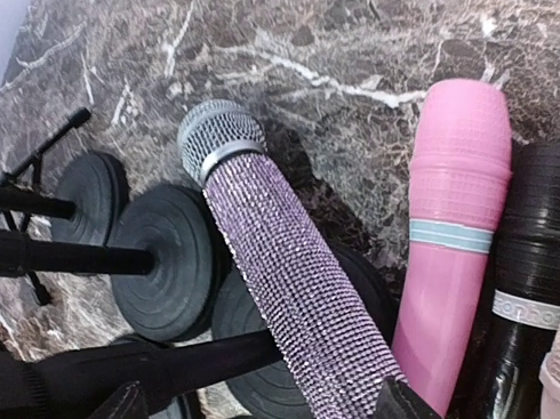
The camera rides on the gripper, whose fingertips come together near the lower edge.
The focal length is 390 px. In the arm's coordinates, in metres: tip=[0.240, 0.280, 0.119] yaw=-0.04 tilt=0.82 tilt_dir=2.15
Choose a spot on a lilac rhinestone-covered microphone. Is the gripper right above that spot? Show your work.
Lilac rhinestone-covered microphone: at (338, 359)
Where the gripper would land: (330, 370)
Error right in the image ≈ 0.003 m
Error up in the image ≈ 0.004 m
Image right, in the arm's axes = (cos(yaw), sin(yaw)) = (cos(-0.04), sin(-0.04)) = (0.999, -0.040)
Image up, in the arm's axes = (-sin(yaw), cos(yaw)) = (0.040, 0.999)
Move = error right × image right + error up × image up = 0.003 × (0.999, -0.040) + 0.004 × (0.040, 0.999) = (0.003, 0.004) m
Goal = tip + move = (0.240, 0.280) + (0.003, 0.004) = (0.243, 0.284) m
Distance to move = √(0.003² + 0.004²) = 0.005 m
Lined up (within 0.02 m)? 0.005 < 0.02, so yes
